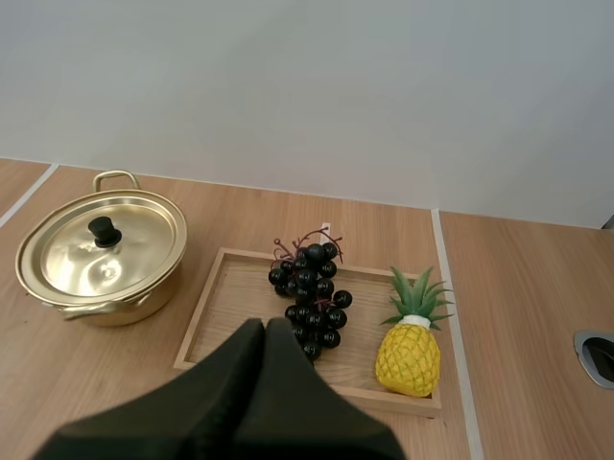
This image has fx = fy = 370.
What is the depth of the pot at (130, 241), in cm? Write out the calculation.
Physical size ≈ 17.6 cm
Edges: (61, 208), (160, 307)
Size in pixels = sqrt((160 - 61)^2 + (307 - 208)^2) = 140 px
Depth = focal length * physical size / size in pixels = 370 * 17.6 / 140 = 46.5 cm
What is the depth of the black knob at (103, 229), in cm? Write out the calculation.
Physical size ≈ 3.6 cm
Edges: (98, 218), (111, 245)
Size in pixels = sqrt((111 - 98)^2 + (245 - 218)^2) = 30 px
Depth = focal length * physical size / size in pixels = 370 * 3.6 / 30 = 44.4 cm
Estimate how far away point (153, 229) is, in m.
0.468
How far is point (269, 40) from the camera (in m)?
0.487
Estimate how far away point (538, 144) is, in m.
0.550
